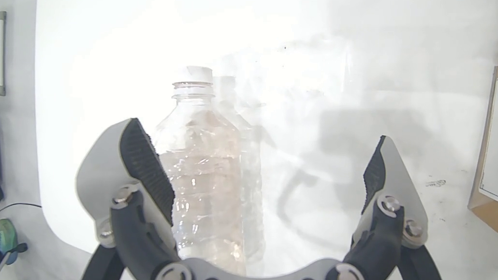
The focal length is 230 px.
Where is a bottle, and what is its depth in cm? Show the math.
Pixel: (226, 93)
Endpoints: (230, 77), (262, 256)
Size in pixels = sqrt((262 - 230)^2 + (256 - 77)^2) = 182 px
True size ≈ 16.2 cm
Distance = focal length * true size / size in pixels = 230 * 16.2 / 182 = 20.5 cm
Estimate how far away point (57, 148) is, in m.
0.270
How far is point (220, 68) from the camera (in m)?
0.200
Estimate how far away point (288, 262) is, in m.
0.201
